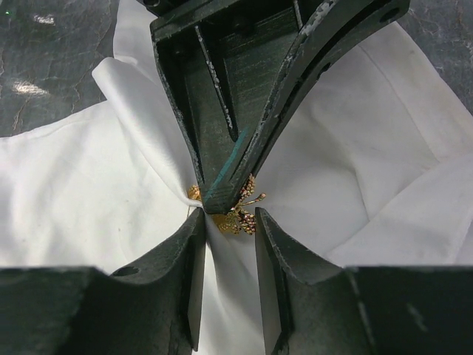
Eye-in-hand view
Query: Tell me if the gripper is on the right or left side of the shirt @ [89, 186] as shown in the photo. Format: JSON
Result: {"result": "right"}
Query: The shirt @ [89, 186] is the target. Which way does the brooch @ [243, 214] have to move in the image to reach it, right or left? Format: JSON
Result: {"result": "left"}
